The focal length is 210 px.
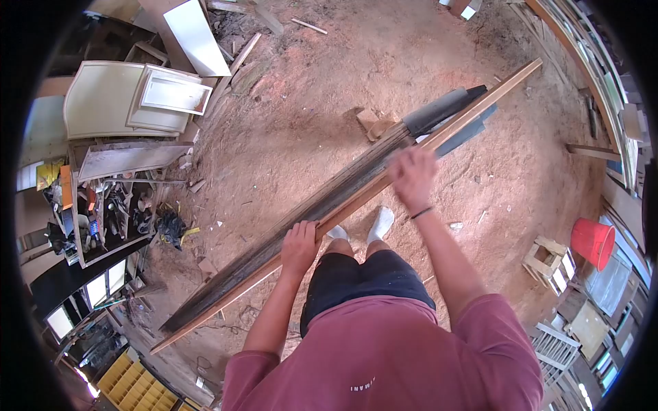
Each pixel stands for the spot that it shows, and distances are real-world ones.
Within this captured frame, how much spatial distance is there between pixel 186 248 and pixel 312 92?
163.0cm

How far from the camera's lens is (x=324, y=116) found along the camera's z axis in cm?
121.6

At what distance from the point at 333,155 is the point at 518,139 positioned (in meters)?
1.455

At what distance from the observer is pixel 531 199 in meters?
1.191

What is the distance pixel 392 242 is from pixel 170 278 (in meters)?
2.191

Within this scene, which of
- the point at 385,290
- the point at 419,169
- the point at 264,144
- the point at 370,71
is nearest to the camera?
the point at 419,169

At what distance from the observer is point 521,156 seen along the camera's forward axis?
1.141m

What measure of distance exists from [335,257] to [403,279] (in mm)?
355

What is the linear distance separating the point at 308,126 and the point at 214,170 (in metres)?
0.755

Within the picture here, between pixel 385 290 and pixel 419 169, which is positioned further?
pixel 385 290

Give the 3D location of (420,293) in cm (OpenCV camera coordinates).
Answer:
(25.2, 24.7, 56.7)

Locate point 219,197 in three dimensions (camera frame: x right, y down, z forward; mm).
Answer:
(-866, -107, 1374)

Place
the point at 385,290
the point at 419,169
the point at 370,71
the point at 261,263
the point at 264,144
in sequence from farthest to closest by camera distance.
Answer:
the point at 264,144, the point at 370,71, the point at 261,263, the point at 385,290, the point at 419,169

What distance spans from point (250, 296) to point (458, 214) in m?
1.718

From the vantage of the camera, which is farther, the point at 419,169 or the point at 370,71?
the point at 370,71

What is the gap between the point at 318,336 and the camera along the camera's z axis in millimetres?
346

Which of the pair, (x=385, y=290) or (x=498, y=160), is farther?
(x=498, y=160)

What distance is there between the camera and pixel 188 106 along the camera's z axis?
1.080 meters

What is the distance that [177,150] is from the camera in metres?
1.073

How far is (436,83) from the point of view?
1.089 meters

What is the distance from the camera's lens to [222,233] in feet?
4.737

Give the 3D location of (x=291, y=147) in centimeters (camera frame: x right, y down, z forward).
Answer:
(-29.5, -40.8, 127.4)

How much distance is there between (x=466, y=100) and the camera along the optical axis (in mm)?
491
